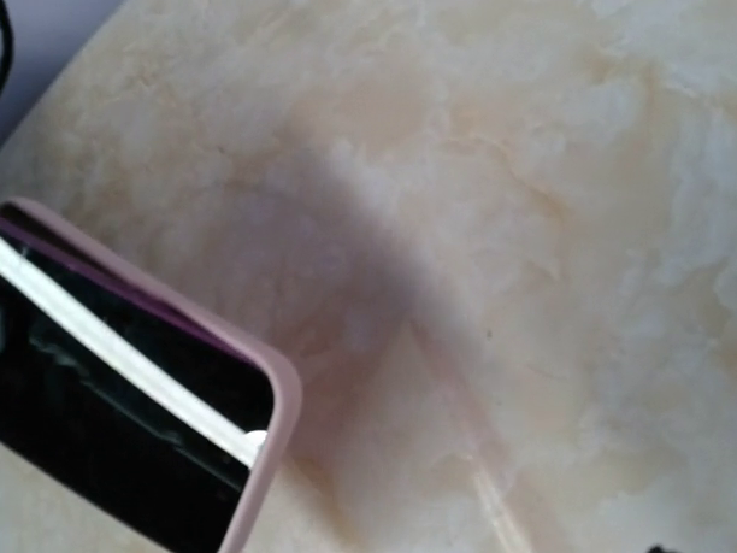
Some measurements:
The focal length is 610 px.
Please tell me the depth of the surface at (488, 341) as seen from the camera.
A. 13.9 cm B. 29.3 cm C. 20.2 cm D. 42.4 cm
C
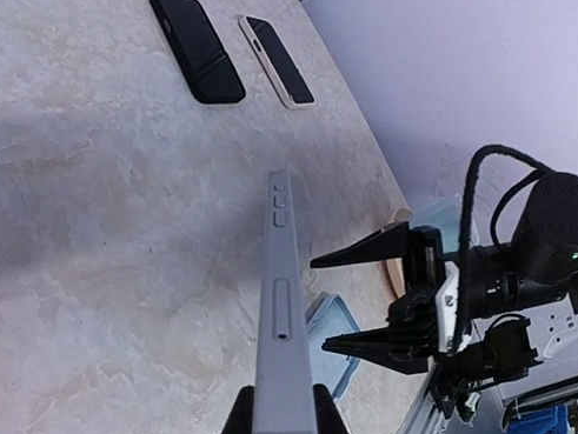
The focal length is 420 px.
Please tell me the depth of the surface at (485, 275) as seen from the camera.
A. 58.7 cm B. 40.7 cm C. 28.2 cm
C
